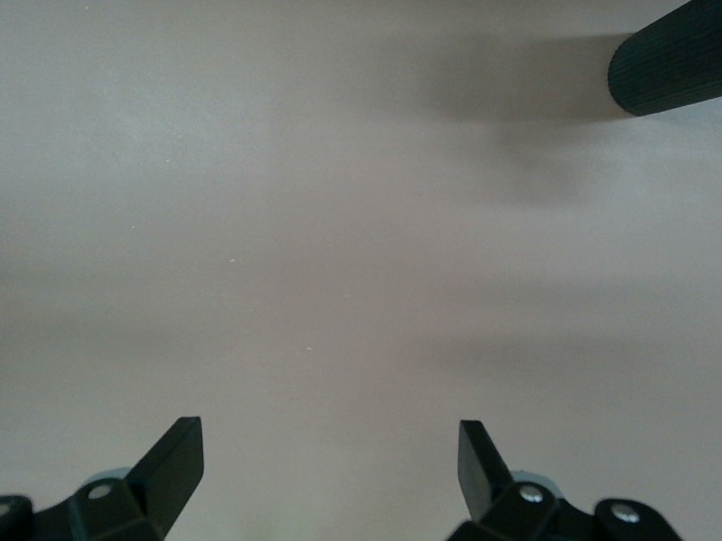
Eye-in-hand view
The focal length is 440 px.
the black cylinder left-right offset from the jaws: right: 29 centimeters
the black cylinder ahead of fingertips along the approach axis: 26 centimeters
